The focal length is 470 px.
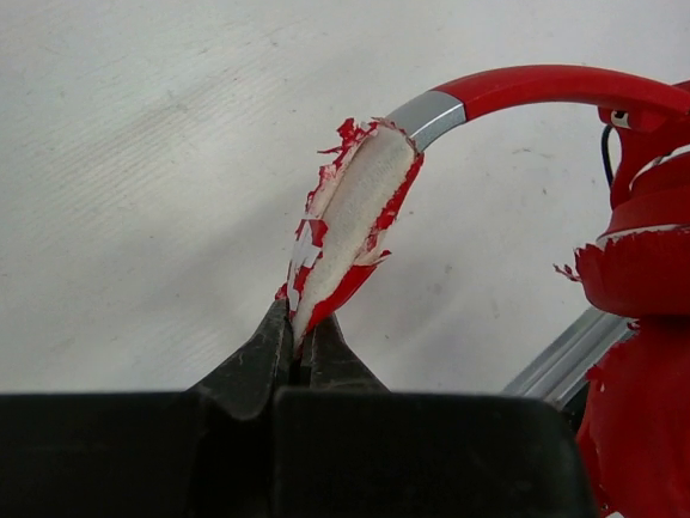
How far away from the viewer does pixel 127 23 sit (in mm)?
227

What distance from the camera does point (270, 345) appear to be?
10.5 centimetres

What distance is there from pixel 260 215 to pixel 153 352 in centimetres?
9.4

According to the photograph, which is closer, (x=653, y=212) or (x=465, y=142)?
(x=653, y=212)

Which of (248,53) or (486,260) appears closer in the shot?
(248,53)

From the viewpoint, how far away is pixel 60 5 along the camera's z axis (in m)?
0.215

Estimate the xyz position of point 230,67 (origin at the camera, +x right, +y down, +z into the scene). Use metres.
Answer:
(-0.062, -0.103, 0.250)

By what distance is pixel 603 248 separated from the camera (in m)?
0.148

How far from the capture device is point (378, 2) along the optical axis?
282mm

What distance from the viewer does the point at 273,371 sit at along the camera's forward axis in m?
0.089

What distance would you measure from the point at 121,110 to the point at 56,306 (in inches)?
4.07

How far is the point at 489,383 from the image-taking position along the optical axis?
34.7 cm

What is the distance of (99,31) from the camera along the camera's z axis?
223 millimetres

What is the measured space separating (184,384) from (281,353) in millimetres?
181

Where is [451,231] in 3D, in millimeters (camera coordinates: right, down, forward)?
(71, -18, 319)

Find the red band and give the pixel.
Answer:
(572,86)

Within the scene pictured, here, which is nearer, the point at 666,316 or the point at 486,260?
the point at 666,316

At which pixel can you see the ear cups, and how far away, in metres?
(655, 269), 0.133 metres

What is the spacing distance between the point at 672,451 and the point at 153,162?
244 mm
